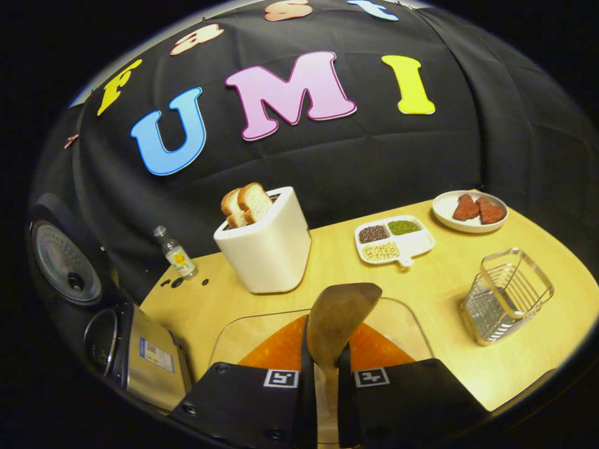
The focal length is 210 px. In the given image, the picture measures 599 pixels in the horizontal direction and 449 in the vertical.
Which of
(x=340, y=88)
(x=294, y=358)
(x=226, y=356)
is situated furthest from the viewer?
(x=340, y=88)

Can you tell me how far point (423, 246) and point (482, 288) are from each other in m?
0.17

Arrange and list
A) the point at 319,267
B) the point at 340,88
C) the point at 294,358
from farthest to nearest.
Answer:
the point at 340,88
the point at 319,267
the point at 294,358

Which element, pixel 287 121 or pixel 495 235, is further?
pixel 287 121

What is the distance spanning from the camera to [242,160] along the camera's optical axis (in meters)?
0.56

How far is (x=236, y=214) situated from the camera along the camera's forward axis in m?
0.33

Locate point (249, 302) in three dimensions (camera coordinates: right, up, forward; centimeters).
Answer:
(-10.3, -17.4, 36.5)

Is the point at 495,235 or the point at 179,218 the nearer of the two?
the point at 495,235

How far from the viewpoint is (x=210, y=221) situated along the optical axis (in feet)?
2.07

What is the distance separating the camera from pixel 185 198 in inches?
23.35

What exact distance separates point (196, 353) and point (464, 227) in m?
0.60

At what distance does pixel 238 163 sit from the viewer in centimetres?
55.8

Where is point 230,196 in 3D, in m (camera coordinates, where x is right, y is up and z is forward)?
(-0.122, 0.055, 0.336)

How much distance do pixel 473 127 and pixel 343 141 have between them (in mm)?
615

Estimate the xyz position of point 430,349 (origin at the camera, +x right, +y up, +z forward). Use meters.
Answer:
(0.153, -0.173, 0.156)

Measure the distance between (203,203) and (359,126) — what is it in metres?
0.56

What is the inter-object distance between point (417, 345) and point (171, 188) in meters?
0.78

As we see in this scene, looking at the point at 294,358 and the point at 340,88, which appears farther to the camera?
the point at 340,88

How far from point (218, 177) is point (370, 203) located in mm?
500

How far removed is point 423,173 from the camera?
58.8 centimetres

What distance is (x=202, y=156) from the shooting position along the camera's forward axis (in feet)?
1.77

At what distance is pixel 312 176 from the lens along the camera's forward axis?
1.922 feet

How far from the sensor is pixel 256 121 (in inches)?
19.81
